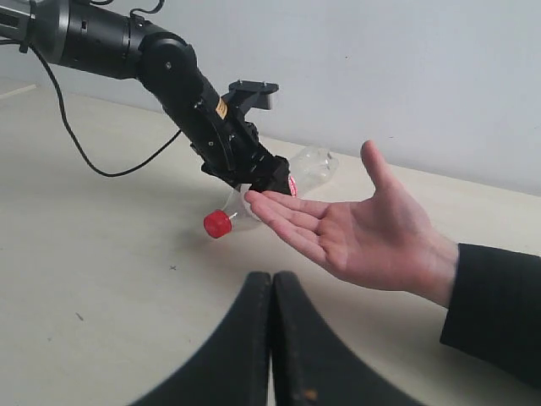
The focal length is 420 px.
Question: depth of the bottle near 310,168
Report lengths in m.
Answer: ~0.659 metres

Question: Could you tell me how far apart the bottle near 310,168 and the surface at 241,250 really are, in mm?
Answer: ~208 millimetres

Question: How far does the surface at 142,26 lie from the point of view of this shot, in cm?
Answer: ~37.2 centimetres

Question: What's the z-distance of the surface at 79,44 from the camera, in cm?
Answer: ~34.4 centimetres

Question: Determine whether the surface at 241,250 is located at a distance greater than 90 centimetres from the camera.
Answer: No

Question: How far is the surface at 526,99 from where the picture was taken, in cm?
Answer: ~60.2 centimetres

